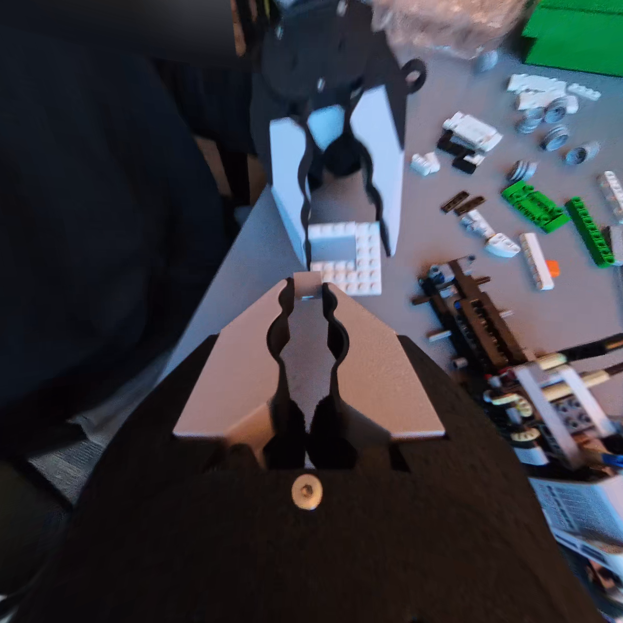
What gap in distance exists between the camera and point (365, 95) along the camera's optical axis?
0.165 m

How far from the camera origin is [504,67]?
323 millimetres

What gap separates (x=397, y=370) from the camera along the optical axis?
0.080 metres

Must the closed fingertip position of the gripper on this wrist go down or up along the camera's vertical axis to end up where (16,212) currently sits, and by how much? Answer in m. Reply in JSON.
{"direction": "up", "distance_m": 0.055}

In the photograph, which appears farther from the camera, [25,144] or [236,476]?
[25,144]

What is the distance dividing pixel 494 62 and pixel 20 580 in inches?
27.55

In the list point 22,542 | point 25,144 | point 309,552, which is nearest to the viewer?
point 309,552

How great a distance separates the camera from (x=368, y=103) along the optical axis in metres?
0.165

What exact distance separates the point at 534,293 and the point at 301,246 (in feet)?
0.655

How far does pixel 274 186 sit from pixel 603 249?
277 mm

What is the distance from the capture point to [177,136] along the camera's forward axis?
0.898 feet

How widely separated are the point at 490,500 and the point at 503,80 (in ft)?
1.495

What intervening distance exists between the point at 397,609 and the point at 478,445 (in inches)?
1.47

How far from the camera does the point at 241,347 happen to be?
0.293 ft

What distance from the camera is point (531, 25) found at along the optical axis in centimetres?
29.1

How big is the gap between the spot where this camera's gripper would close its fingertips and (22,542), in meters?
0.330

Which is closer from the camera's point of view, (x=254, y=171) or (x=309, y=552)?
(x=309, y=552)

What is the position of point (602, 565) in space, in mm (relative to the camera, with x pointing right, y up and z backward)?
(129, -113, -116)

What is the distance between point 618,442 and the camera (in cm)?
13.8

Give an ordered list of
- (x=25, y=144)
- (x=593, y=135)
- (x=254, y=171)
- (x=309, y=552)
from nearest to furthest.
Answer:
(x=309, y=552) < (x=25, y=144) < (x=593, y=135) < (x=254, y=171)

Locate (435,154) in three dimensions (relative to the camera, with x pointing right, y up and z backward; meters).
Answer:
(0.133, 0.168, -0.281)

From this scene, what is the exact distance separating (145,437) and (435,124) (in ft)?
1.254

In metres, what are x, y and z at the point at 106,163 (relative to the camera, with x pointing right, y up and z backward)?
(-0.176, 0.128, -0.225)

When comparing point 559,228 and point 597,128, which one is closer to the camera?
point 559,228

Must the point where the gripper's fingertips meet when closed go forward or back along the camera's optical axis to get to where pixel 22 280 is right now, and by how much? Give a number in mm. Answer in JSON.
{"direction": "forward", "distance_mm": 45}

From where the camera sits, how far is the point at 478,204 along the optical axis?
9.90 inches

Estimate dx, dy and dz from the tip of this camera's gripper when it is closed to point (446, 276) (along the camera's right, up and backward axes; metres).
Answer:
(0.106, 0.012, -0.052)
